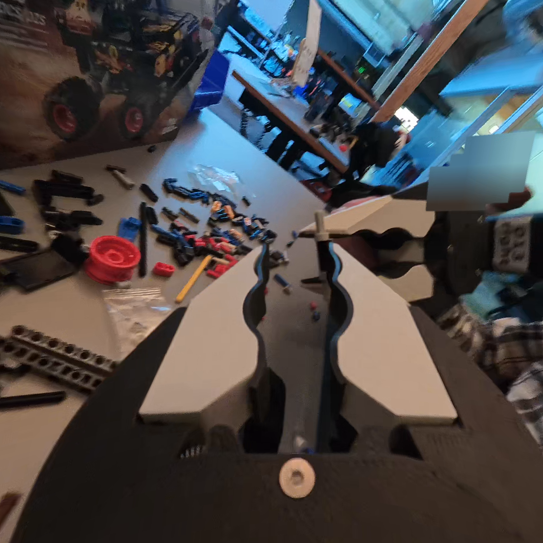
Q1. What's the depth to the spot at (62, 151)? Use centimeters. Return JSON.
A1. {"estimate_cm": 27.3}

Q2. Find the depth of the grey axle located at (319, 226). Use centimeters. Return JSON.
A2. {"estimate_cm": 15.5}

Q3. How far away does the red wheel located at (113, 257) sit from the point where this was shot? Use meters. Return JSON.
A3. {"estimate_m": 0.222}

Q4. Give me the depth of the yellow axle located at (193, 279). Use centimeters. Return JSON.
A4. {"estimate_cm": 26.1}

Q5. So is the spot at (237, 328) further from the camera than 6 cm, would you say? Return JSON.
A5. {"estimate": true}

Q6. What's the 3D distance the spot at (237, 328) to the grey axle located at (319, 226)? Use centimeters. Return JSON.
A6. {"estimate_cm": 8.8}

